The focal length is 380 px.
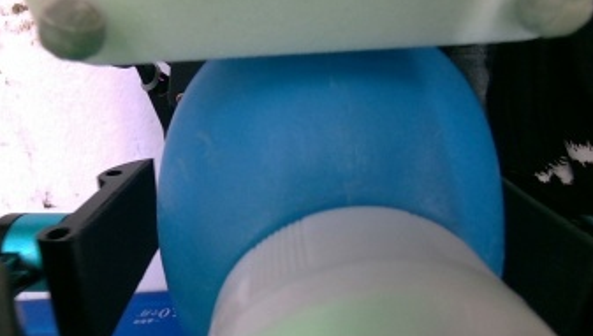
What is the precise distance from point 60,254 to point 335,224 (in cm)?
5.4

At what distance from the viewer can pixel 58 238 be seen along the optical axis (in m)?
0.074

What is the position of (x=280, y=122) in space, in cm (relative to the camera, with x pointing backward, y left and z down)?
(-7.2, 0.3, -0.9)

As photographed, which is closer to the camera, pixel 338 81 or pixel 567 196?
pixel 338 81

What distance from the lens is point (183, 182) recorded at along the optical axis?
78mm

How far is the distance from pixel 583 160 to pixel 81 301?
38.9 cm

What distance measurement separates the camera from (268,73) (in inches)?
2.95

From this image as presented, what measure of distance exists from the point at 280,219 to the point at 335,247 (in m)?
0.014

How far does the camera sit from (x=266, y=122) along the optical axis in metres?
0.073

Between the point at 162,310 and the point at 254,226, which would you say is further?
the point at 162,310

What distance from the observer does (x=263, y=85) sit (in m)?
0.074

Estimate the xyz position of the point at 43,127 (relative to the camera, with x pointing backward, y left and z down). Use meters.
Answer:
(-0.256, 0.177, -0.028)

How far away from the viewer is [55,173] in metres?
0.267

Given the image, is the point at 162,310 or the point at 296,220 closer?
the point at 296,220

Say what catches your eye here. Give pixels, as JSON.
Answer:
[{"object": "white cap", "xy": [375, 314]}]

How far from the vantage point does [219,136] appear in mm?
75

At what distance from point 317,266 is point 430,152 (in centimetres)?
3.5

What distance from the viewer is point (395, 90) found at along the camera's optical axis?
2.96 inches
